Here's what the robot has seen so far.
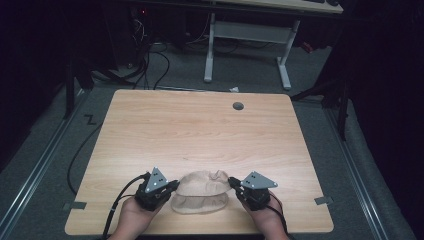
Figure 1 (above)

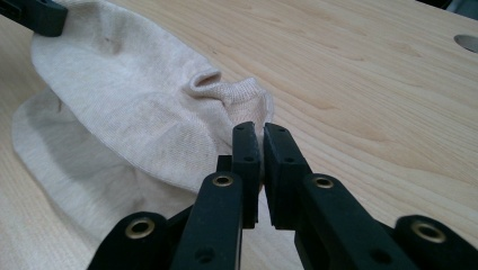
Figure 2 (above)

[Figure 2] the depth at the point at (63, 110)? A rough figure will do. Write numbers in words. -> one hundred ninety-four millimetres
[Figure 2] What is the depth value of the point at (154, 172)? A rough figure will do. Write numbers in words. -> one hundred two millimetres
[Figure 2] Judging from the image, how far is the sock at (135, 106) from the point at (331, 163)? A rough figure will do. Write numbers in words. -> one hundred forty millimetres
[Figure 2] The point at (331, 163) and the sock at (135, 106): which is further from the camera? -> the point at (331, 163)
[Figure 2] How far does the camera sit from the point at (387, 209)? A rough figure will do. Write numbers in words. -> one hundred sixty-two millimetres
